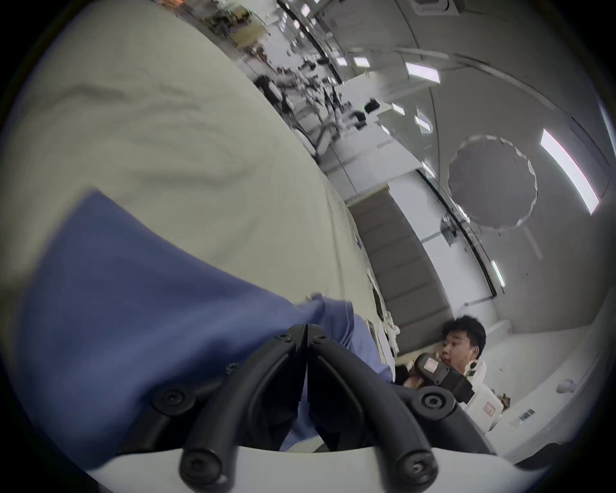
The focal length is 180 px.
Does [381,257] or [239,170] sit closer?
[239,170]

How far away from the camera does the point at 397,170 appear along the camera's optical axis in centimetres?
260.5

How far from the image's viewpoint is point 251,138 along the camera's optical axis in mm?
306

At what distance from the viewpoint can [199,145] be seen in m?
0.164

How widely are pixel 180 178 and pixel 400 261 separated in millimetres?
1077

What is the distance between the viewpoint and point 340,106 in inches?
72.85

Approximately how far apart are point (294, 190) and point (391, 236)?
0.877 m

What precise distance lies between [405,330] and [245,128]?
1.042m

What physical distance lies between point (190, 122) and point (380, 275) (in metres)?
1.068

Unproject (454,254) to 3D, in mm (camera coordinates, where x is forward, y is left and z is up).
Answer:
(5762, -5855, -255)

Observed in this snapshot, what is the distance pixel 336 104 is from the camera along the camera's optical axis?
1824 millimetres

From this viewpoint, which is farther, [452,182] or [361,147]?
[361,147]

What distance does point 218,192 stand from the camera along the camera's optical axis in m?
0.171

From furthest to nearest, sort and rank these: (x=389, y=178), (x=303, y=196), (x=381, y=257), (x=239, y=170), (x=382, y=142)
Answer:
(x=382, y=142)
(x=389, y=178)
(x=381, y=257)
(x=303, y=196)
(x=239, y=170)

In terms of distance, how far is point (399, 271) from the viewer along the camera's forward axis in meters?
0.954

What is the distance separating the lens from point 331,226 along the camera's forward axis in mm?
585

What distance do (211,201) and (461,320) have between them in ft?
3.274

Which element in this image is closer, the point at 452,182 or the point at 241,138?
the point at 241,138

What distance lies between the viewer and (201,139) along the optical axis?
6.75 inches

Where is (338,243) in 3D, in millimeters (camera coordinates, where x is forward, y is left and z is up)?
(579, -99, 15)

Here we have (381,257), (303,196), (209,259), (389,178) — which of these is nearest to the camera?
(209,259)

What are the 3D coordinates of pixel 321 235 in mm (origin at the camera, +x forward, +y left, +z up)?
(433, -31, 29)

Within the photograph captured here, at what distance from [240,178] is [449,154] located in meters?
9.013
